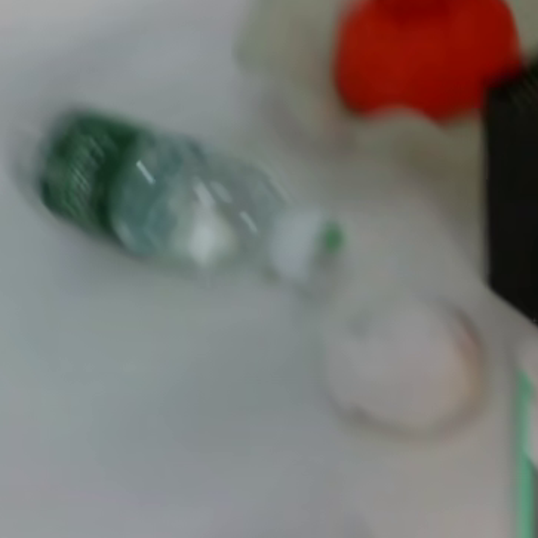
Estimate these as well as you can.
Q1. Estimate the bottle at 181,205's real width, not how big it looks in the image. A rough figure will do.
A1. About 0.06 meters.

